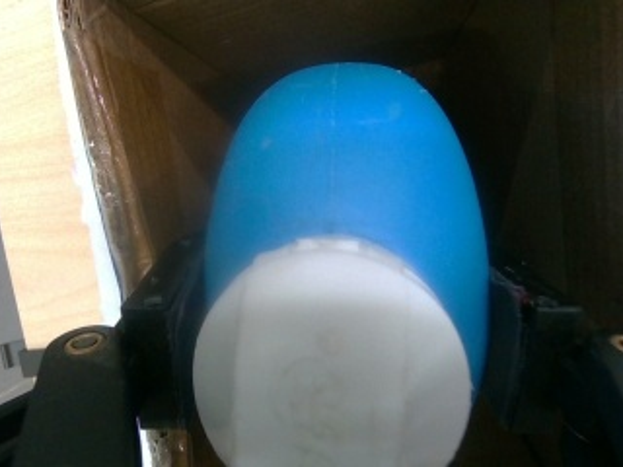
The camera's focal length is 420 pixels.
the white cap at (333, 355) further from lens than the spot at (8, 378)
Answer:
no
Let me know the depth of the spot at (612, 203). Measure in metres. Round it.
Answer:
0.08 m
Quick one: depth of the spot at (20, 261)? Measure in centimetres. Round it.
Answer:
30 cm
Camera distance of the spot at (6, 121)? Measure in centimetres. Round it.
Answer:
28 cm
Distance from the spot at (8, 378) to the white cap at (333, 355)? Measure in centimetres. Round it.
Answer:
147 cm
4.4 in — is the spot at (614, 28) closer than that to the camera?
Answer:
yes
